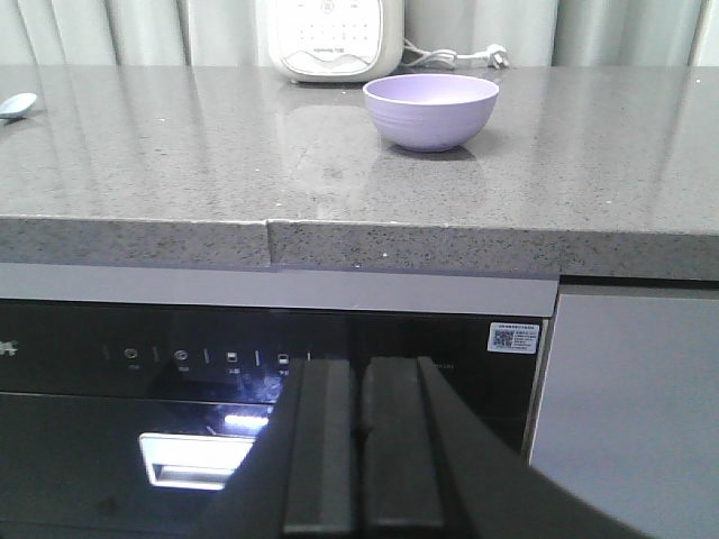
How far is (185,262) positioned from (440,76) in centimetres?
34.7

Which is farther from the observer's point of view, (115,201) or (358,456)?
(115,201)

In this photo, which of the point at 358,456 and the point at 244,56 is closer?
the point at 358,456

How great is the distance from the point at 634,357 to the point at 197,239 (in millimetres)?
372

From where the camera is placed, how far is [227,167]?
53.6 centimetres

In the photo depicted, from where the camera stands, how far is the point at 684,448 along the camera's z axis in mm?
512

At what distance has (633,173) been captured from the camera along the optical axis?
19.77 inches

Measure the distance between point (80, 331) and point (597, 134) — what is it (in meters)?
0.559

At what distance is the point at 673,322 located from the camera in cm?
45.1

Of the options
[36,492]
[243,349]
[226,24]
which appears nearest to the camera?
[243,349]

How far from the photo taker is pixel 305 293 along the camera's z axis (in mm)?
473

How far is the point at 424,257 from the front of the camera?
0.430 meters

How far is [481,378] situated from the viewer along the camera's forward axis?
49.9 cm

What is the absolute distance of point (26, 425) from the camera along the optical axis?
0.577 metres

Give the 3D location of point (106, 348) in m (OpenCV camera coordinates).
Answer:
(-0.236, 0.089, 0.520)

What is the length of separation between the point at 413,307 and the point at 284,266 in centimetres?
11.4

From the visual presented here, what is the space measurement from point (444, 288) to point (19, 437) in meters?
0.473

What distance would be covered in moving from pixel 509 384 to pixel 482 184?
0.180 meters

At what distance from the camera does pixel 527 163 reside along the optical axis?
532mm

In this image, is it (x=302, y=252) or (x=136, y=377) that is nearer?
(x=302, y=252)

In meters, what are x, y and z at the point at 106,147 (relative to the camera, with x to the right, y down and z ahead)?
(-0.272, -0.113, 0.600)

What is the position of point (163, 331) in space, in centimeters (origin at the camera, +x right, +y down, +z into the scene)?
(-17.8, 7.2, 50.5)

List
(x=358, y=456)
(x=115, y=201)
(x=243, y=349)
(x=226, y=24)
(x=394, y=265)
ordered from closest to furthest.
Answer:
1. (x=358, y=456)
2. (x=394, y=265)
3. (x=115, y=201)
4. (x=243, y=349)
5. (x=226, y=24)
